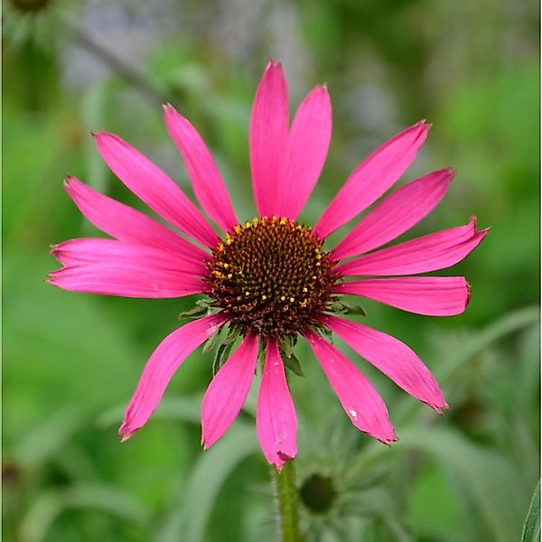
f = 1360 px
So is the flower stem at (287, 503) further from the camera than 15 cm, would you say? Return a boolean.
True
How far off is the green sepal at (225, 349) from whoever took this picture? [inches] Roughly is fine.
It's 11 in away.
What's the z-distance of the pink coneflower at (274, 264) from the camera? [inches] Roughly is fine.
Roughly 12 in.
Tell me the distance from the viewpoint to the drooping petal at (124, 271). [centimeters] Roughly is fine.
The camera is 29 cm from the drooping petal at (124, 271).
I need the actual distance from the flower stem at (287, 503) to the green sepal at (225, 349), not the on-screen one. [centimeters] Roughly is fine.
I'd say 4 cm.
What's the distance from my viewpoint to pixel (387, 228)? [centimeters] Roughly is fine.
It's about 30 cm away.
